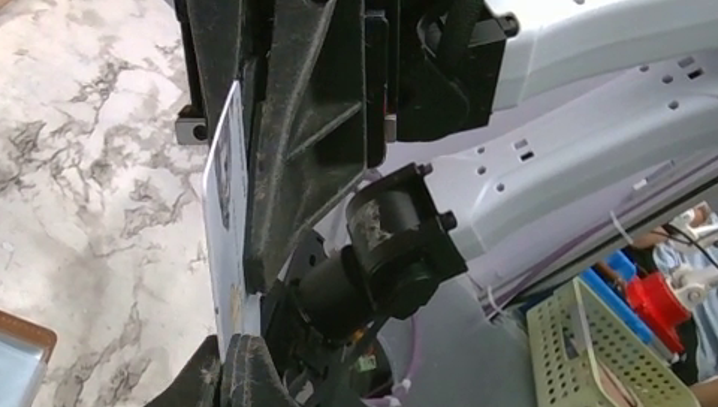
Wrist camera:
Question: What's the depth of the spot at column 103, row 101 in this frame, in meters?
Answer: 0.503 m.

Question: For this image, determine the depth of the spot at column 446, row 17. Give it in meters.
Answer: 0.307 m.

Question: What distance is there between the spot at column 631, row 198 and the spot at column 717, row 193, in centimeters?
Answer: 8.8 cm.

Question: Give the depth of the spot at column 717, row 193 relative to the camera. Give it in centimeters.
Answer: 75.7 cm.

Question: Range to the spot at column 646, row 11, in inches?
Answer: 13.7 in.

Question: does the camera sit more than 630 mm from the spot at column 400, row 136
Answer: No.

